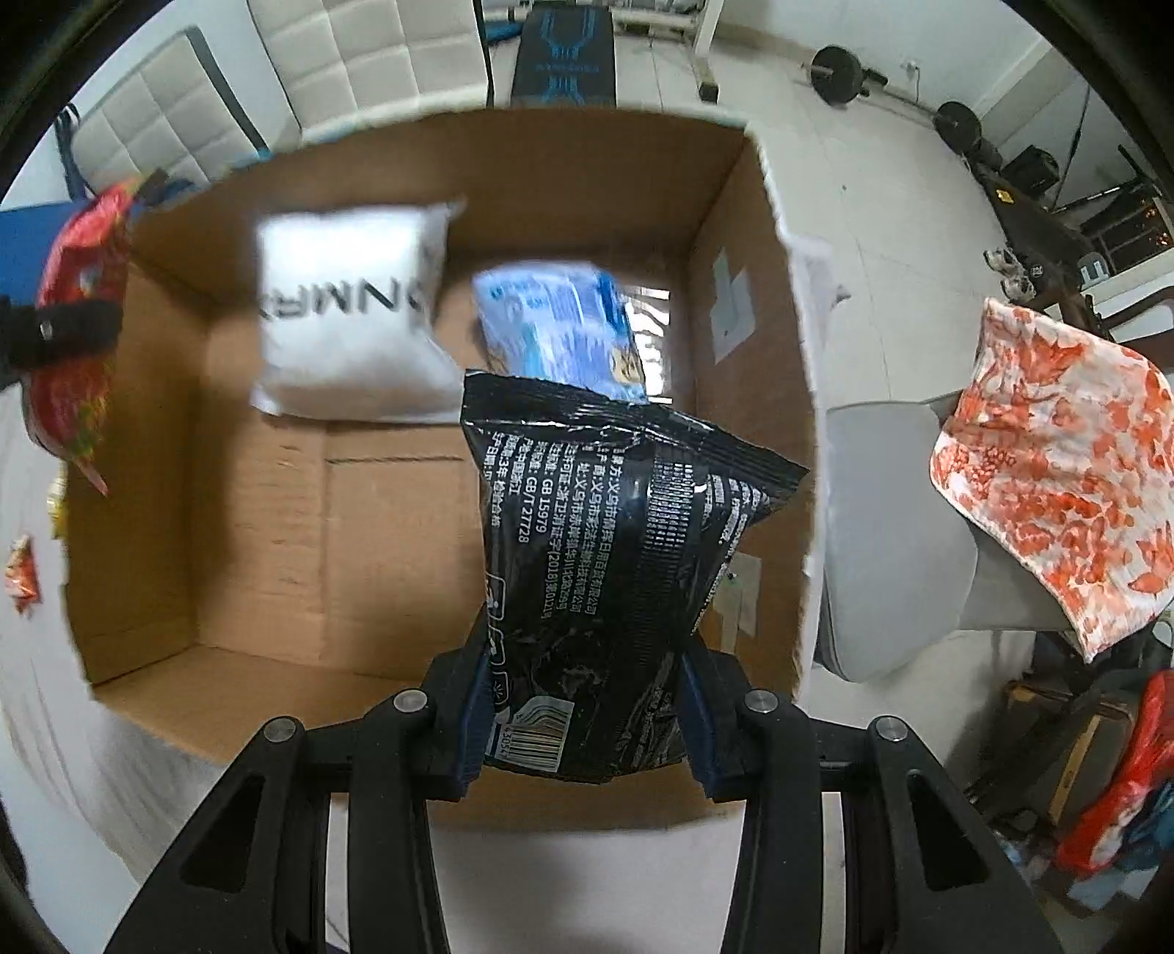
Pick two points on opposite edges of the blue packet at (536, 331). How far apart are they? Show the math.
Physical size ≈ 7.5 cm
Endpoints: (477, 330), (634, 333)
Size in pixels = √((634 − 477)² + (333 − 330)²) = 157 px
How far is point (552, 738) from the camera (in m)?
0.102
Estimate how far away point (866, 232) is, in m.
1.043
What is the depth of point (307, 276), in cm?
15.7
